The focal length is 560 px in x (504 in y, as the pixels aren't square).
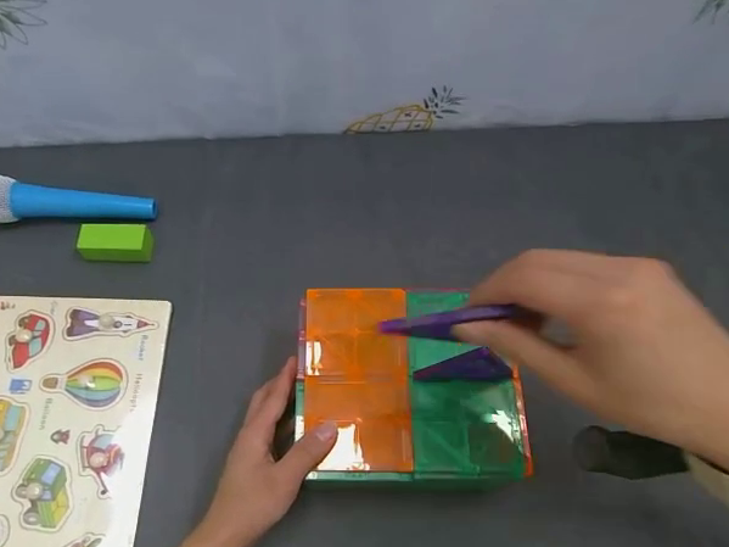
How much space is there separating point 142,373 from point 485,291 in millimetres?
331

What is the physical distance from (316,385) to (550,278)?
209 millimetres

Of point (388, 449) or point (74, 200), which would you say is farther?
point (74, 200)

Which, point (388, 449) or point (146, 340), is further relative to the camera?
point (146, 340)

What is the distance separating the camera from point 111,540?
397 millimetres

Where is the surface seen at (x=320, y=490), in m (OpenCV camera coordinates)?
(-0.033, 0.189, 0.419)

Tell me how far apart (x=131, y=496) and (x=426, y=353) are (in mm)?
268

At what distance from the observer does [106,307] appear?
19.65 inches

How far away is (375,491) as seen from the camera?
1.386 ft

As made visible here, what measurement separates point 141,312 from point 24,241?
15.0 cm

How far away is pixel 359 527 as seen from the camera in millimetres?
412

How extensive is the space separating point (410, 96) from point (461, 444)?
393mm

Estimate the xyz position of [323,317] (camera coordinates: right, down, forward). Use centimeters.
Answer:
(-3.1, 3.7, 42.1)

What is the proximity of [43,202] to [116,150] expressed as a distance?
112mm

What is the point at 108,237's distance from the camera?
0.510 metres

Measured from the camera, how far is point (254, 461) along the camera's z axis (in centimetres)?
36.7

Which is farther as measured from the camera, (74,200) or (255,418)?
(74,200)

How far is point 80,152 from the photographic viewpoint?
0.595 meters

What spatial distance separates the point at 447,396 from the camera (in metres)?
0.406

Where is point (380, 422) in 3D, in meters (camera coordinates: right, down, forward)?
(0.011, 0.117, 0.387)

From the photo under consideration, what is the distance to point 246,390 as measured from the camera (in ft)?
1.560
